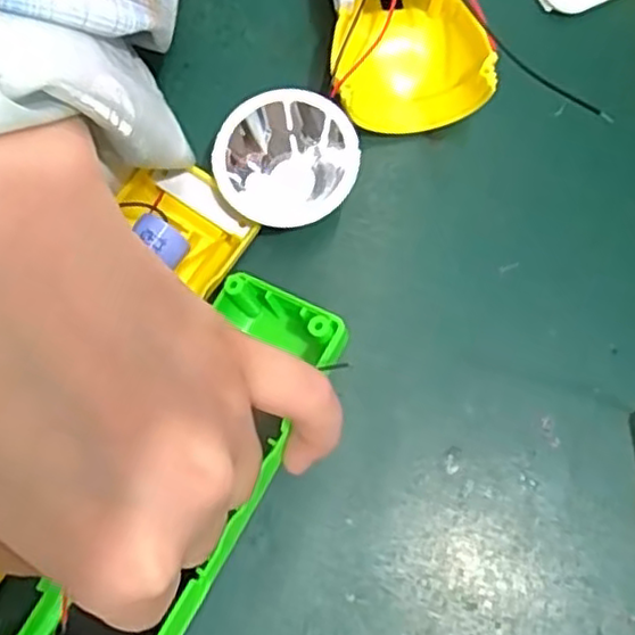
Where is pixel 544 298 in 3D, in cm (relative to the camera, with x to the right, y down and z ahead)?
(7.5, -0.8, 25.2)

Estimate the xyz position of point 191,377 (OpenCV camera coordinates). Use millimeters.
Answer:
(-27, 12, 163)

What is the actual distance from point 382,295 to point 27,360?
5.21 inches

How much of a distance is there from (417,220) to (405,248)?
0.035ft

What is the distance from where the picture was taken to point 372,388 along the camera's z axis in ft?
0.803

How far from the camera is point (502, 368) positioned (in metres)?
0.248

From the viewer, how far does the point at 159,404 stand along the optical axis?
0.157 meters

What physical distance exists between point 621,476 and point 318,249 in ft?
0.386

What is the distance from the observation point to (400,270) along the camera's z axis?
0.252 m

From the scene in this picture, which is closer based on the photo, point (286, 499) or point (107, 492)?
point (107, 492)

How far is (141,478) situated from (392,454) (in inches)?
4.21

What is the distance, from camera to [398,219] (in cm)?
25.4

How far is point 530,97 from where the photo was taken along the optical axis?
262mm

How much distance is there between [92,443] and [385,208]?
0.456 feet

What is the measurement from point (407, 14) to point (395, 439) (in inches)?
5.77

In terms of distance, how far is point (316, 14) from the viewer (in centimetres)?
26.1

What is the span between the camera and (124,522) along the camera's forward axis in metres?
0.151

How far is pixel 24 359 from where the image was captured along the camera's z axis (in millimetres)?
143

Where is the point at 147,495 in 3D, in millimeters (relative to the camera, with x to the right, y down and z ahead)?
(-34, 34, 153)
